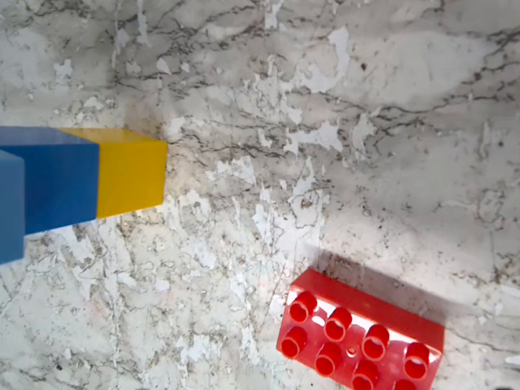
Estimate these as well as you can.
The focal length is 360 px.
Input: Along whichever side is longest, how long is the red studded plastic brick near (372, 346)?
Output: Best guess, 61 millimeters.
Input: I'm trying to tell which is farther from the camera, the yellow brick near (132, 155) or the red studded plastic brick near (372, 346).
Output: The yellow brick is the farther one.
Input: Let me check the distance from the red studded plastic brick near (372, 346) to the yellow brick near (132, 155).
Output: I get 132 millimeters.
